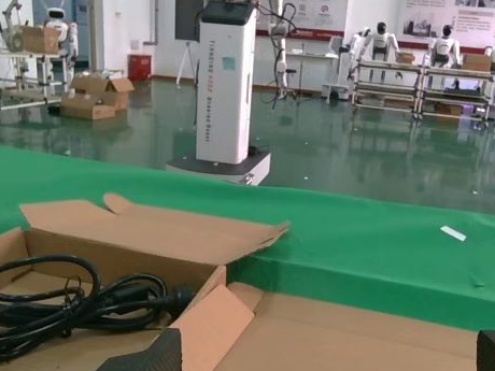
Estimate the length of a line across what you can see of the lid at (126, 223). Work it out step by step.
True size ≈ 32.3 cm
Endpoints: (21, 205), (267, 247)
Apparent size = sqrt((267 - 21)^2 + (247 - 205)^2) = 250 px
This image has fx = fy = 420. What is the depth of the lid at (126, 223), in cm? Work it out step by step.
Depth = focal length * true size / apparent size = 420 * 32.3 / 250 = 54.3 cm
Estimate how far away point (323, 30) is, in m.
6.519
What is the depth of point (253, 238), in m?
0.583
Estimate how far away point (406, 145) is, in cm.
448.1
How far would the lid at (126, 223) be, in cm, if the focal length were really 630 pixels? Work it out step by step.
Depth = focal length * true size / apparent size = 630 * 32.3 / 250 = 81.4 cm
